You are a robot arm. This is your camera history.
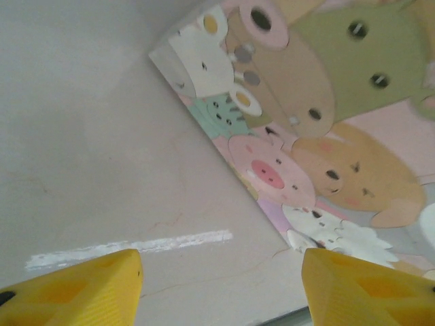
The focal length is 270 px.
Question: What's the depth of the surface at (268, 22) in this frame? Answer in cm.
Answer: 9.5

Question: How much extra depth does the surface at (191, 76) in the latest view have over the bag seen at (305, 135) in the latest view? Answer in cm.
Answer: 2.9

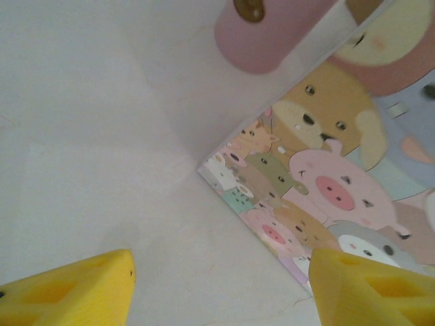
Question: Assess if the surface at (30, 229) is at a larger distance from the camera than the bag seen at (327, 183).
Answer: Yep

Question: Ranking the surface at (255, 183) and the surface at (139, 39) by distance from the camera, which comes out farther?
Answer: surface at (139, 39)

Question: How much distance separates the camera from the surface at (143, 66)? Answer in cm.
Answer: 30.8

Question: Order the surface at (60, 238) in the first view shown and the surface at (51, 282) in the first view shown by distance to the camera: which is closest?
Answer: surface at (51, 282) in the first view shown

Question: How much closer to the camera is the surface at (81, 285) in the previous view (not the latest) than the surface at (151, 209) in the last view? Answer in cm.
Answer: 20.2

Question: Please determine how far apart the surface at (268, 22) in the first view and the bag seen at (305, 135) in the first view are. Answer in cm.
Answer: 5.4

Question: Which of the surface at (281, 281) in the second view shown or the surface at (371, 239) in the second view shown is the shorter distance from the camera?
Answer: surface at (371, 239) in the second view shown

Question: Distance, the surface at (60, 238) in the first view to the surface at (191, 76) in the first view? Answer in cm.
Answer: 12.0

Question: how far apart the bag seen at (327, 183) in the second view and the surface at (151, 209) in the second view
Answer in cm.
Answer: 17.9

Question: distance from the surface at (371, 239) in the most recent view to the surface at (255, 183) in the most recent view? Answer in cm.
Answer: 9.1

